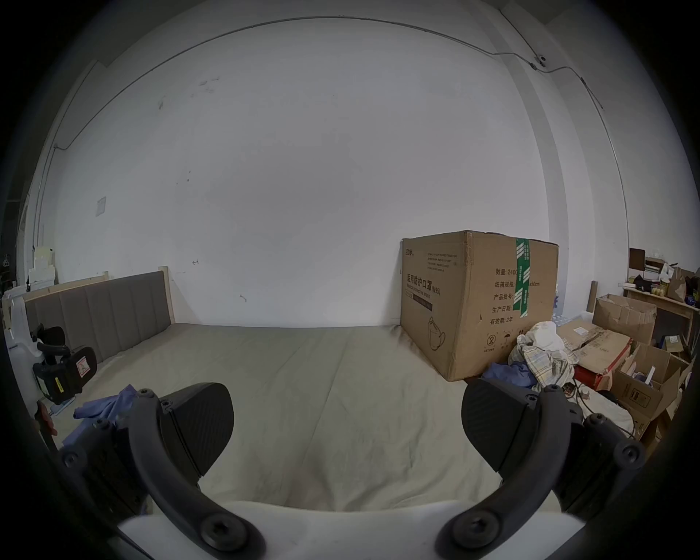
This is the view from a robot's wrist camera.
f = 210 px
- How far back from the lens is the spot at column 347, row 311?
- 117.7 centimeters
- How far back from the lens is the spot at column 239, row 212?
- 104.6 centimeters
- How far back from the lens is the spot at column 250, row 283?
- 110.8 centimeters
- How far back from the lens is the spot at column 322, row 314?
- 116.7 centimeters
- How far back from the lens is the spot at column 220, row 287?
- 109.4 centimeters
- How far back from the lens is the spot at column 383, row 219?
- 111.7 centimeters
